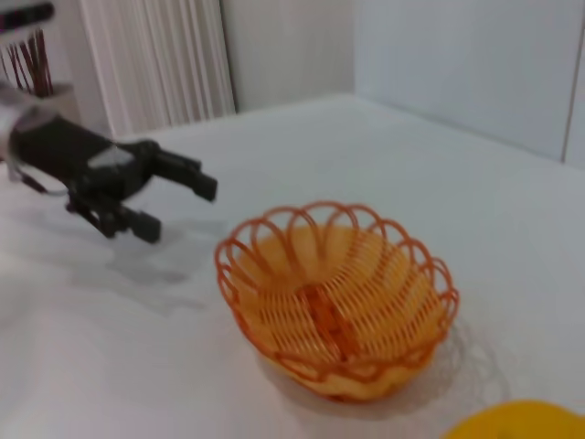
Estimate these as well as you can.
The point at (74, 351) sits 0.35 metres from the camera.
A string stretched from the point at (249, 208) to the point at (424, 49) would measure 0.34 metres.
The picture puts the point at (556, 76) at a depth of 0.54 metres.
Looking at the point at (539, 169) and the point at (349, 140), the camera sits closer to the point at (539, 169).
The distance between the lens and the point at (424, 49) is 0.71 metres.
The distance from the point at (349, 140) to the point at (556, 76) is 0.24 metres.
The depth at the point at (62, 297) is 0.41 metres.
